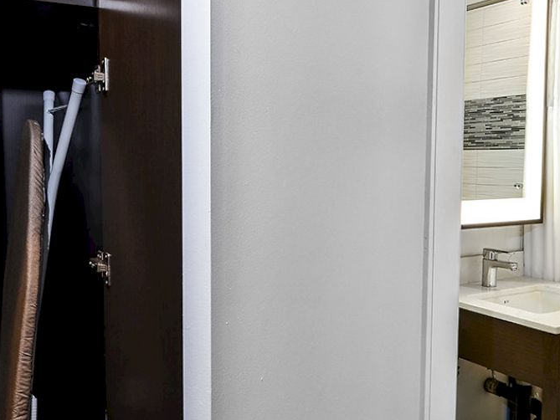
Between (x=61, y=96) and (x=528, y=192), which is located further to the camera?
(x=528, y=192)

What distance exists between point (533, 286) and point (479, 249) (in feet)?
0.79

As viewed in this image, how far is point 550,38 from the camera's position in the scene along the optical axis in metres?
2.37

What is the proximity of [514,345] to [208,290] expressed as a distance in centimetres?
153

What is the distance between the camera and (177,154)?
873mm

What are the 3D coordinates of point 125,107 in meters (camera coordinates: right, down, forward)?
(-0.29, -0.19, 1.12)

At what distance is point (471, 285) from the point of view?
7.63 ft

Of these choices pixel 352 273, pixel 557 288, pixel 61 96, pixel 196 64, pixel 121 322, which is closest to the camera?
pixel 196 64

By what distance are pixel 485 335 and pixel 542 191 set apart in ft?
2.41

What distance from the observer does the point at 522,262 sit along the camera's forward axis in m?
2.51

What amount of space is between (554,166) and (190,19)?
6.75 feet

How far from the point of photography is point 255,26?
0.70 m

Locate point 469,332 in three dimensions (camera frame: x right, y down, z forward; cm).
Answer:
(63, 41, 205)

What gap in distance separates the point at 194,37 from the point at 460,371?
6.49 feet

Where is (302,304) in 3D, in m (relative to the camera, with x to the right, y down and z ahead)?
(0.03, 0.12, 0.78)

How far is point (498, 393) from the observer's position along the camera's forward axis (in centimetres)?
233

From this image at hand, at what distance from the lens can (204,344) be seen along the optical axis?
68 centimetres

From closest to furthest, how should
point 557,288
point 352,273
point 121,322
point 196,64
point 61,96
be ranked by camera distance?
1. point 196,64
2. point 352,273
3. point 121,322
4. point 61,96
5. point 557,288

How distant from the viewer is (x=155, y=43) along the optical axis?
0.96 meters

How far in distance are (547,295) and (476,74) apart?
88 cm

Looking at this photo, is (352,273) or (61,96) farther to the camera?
(61,96)

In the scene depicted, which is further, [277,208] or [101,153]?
[101,153]

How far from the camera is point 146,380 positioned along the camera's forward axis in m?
1.05
